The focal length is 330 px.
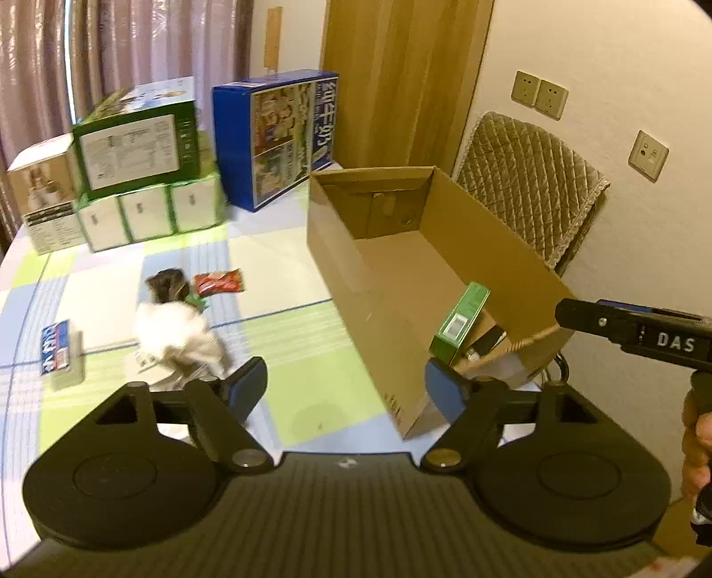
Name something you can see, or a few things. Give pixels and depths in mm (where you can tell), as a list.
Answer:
- red snack packet (220, 281): 433 mm
- green packet (461, 323): 364 mm
- blue milk carton (276, 134): 537 mm
- small blue-labelled box (60, 351)
- open cardboard box (503, 249): 409 mm

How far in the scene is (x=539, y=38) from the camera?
1.914 feet

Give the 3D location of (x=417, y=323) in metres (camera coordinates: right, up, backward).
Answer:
(0.094, -0.055, -0.438)

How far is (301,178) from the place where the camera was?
2.223 ft

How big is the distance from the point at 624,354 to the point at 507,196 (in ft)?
1.739

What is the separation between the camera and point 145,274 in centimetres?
43.9

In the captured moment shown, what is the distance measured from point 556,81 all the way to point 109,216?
1014 millimetres

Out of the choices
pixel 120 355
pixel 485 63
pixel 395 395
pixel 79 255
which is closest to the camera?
pixel 395 395

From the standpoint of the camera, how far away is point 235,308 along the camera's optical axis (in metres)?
0.419

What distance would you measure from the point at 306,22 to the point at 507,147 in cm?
61.5

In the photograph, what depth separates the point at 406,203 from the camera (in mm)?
537

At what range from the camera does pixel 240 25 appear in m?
1.035

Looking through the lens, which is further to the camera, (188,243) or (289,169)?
(289,169)

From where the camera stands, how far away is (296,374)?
361 mm

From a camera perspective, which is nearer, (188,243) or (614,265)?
(188,243)

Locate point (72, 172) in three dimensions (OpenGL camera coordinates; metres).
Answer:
(-0.449, 0.179, -0.382)

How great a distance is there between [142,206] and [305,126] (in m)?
0.347

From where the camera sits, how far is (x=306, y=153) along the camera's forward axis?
0.650 meters
